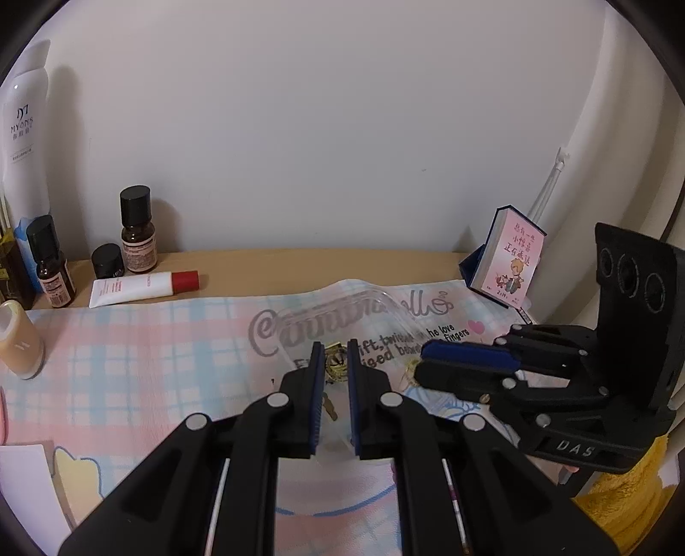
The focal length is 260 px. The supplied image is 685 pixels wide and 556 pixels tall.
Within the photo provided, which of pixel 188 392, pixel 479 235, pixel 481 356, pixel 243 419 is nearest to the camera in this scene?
pixel 243 419

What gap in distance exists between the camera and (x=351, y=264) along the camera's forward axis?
34.3 centimetres

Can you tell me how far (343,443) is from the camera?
16.6 centimetres

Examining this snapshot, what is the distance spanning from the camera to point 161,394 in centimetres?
14.1

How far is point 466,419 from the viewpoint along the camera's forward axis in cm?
6.7

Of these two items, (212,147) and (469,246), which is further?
(469,246)

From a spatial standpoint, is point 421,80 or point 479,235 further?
point 479,235

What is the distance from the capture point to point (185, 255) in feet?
0.831

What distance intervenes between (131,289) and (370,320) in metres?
0.227

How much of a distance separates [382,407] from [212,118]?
26.2 cm

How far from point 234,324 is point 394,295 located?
193 millimetres

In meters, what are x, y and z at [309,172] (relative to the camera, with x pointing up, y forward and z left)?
(0.132, 0.281, 0.033)

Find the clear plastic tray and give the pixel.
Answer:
[343,302]

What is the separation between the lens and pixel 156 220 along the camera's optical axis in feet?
0.750

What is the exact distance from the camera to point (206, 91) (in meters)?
0.166

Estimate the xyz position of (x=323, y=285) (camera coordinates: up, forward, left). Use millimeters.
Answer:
(2, 293, 17)

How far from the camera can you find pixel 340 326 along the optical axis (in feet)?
0.814

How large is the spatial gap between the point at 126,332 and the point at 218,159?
183mm
